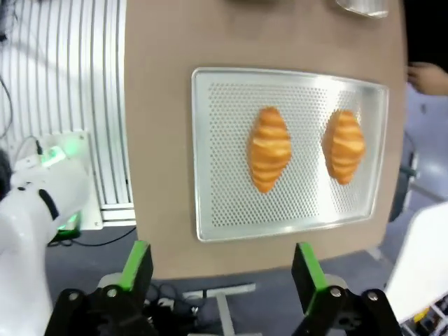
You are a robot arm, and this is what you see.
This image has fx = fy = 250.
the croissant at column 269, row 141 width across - 6.9 cm
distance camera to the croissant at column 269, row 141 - 39.7 cm
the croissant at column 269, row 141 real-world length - 14.1 cm
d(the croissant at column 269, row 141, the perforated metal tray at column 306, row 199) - 16.7 cm
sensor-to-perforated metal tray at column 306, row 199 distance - 48.9 cm
